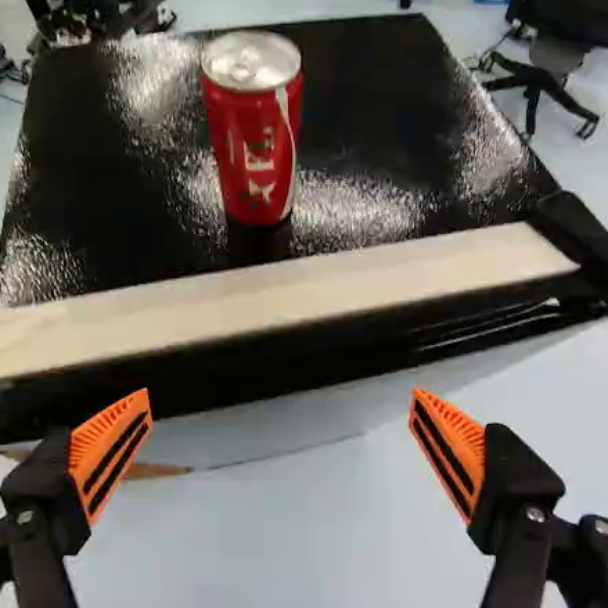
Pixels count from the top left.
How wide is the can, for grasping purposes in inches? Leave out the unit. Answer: 2.2
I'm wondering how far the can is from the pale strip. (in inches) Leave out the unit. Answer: 3.9
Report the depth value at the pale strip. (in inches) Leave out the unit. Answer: 9.2
